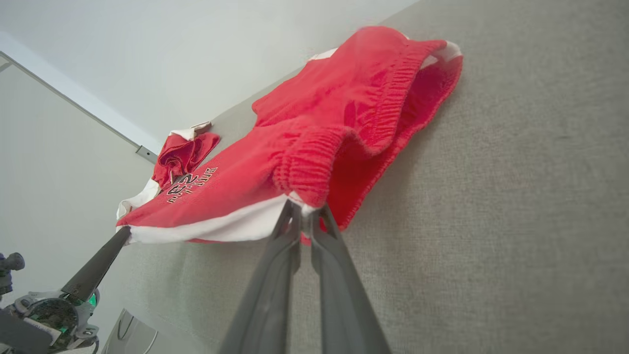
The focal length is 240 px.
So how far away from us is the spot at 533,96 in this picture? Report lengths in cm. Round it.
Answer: 13 centimetres
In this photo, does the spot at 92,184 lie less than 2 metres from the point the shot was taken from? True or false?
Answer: true
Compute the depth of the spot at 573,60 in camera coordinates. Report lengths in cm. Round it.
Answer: 12 centimetres
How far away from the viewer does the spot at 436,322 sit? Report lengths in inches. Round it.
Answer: 4 inches
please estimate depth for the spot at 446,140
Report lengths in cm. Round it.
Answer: 15 centimetres
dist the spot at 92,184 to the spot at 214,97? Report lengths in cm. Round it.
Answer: 63 centimetres
